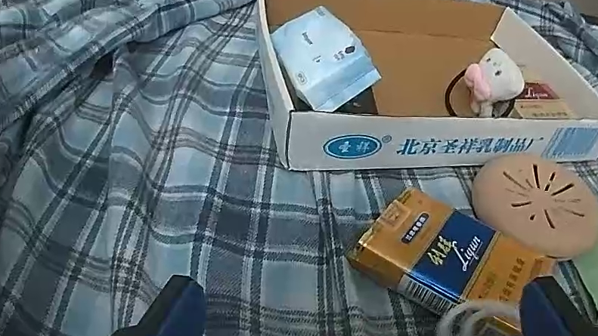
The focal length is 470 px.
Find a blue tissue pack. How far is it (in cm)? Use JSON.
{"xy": [323, 62], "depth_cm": 24.8}
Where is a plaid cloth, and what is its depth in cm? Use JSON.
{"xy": [100, 175], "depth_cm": 22.7}
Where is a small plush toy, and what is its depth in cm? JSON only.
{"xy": [493, 81], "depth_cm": 30.6}
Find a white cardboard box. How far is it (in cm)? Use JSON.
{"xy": [440, 145], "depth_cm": 26.5}
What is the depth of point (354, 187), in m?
0.26
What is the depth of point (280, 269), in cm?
20.8
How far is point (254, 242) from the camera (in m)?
0.22
